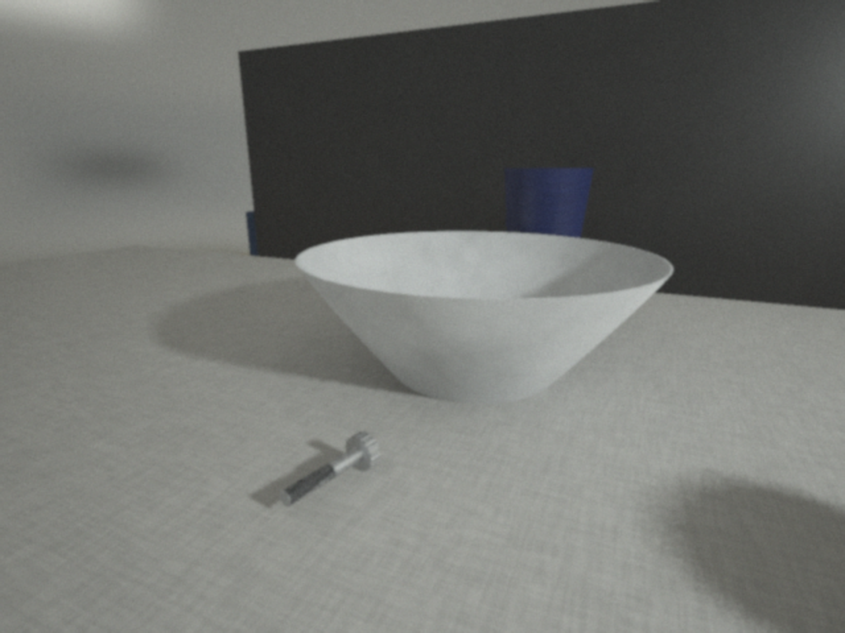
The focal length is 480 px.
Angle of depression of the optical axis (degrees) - 17°
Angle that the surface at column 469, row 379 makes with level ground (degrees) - 52°
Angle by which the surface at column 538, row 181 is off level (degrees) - 85°
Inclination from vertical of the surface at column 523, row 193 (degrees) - 5°
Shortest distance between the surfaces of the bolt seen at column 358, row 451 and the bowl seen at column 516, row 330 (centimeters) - 4.2 cm
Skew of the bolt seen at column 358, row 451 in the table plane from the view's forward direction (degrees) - 38°
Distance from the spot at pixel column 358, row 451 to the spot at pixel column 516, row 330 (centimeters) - 7.7 cm
